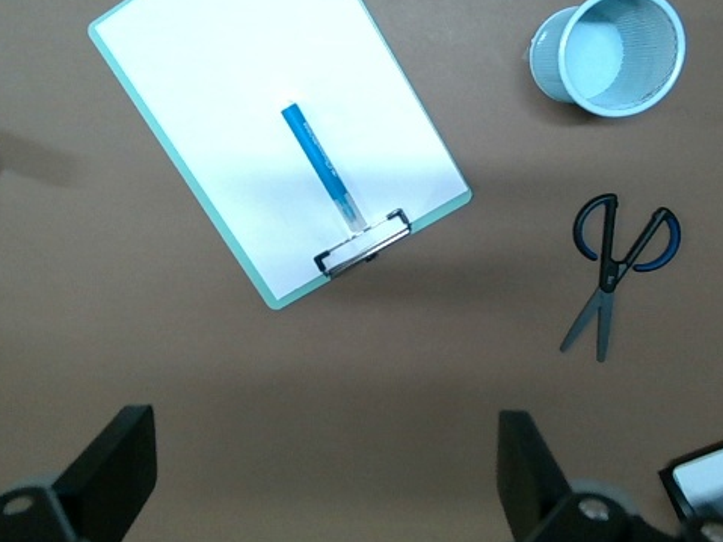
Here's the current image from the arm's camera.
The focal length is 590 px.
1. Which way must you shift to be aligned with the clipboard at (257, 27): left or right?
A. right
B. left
B. left
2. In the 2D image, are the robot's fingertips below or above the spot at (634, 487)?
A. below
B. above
B. above
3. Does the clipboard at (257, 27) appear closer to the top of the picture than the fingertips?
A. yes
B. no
A. yes
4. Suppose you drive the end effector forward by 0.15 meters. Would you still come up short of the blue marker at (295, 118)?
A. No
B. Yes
B. Yes
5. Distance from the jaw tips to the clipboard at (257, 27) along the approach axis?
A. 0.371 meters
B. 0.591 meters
A. 0.371 meters
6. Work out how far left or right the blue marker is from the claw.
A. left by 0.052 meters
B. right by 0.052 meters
A. left by 0.052 meters
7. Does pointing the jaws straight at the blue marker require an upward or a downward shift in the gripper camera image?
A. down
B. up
B. up
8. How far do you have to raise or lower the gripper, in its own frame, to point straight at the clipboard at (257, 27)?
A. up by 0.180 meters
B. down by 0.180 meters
A. up by 0.180 meters
